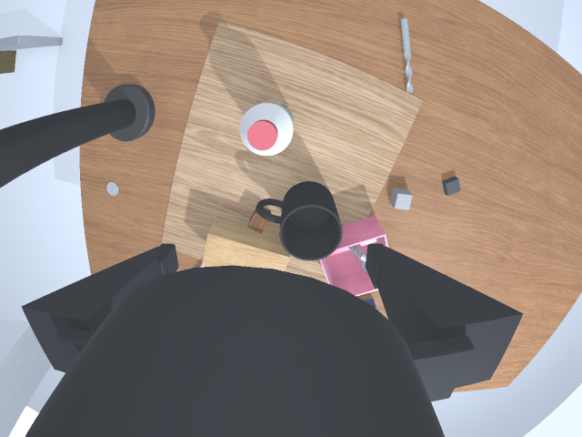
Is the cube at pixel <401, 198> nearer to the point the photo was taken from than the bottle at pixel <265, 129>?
nope
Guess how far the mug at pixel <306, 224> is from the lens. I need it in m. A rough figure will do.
Relative to the camera, the mug at pixel <306, 224> sits at a depth of 0.48 m.
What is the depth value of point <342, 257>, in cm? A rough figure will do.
The distance between the lens and point <342, 257> is 50 cm.
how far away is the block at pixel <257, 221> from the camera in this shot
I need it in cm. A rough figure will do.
The camera is separated from the block at pixel <257, 221> by 44 cm.
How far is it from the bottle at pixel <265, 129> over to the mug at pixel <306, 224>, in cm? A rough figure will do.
In the real scene, the bottle at pixel <265, 129> and the mug at pixel <306, 224> are separated by 22 cm, point to point.
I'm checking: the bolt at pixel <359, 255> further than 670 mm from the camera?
nope
